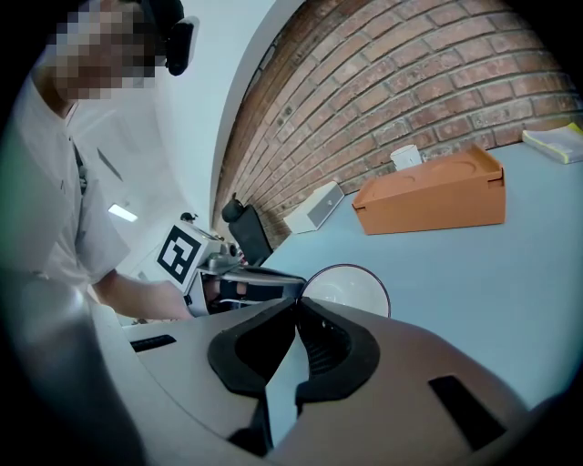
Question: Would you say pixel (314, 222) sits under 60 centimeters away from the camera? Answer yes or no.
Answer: yes

